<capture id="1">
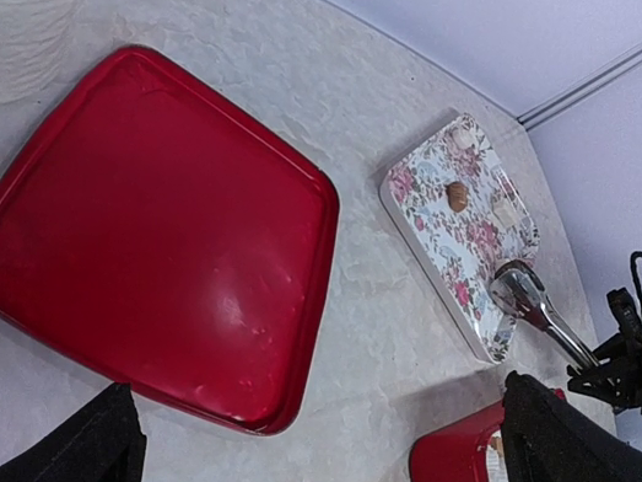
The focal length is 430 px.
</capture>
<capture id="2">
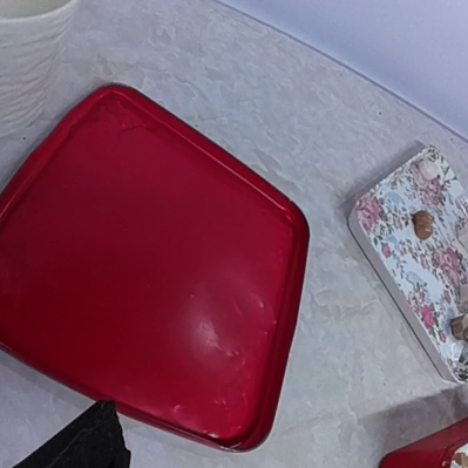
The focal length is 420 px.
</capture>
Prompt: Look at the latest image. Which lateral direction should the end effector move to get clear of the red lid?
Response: Right

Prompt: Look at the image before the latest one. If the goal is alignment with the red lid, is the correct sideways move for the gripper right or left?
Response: Left

